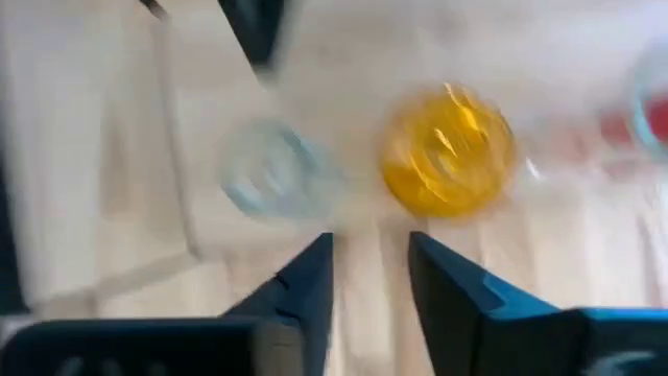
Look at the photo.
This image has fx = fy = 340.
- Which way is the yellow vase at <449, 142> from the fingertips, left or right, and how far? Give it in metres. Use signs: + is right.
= 0.042
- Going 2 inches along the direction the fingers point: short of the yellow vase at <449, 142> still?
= yes
